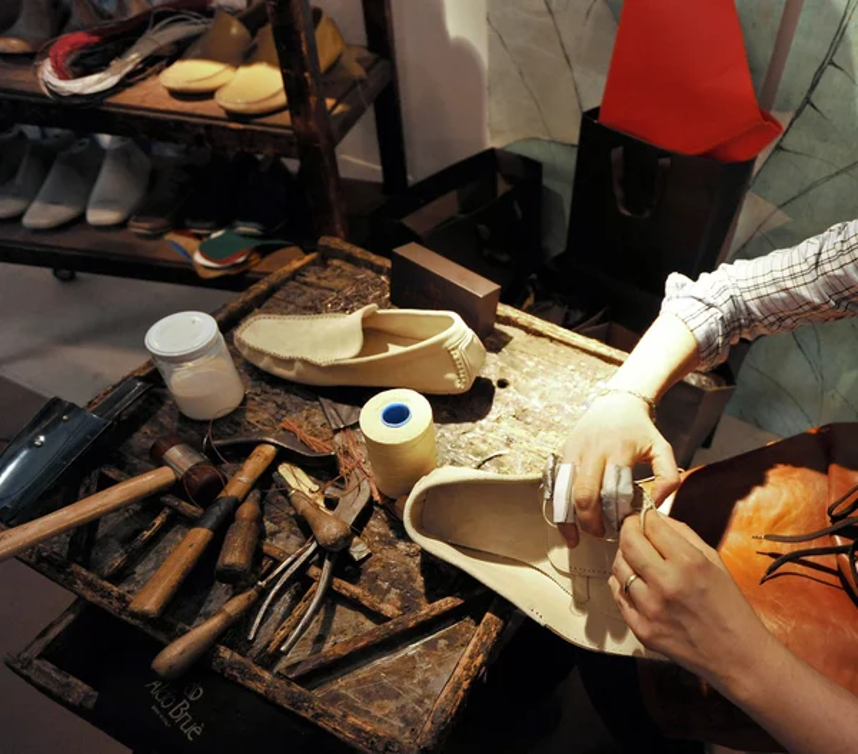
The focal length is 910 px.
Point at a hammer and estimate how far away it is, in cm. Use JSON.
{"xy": [218, 518], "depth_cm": 87.0}
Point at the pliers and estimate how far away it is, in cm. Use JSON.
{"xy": [309, 552], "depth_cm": 86.5}
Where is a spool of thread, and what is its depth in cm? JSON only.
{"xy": [399, 439], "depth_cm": 85.6}
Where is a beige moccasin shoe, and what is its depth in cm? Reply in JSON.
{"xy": [521, 552], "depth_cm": 86.9}
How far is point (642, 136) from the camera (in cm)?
115.8
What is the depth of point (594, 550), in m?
0.83
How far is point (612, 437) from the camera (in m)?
0.82
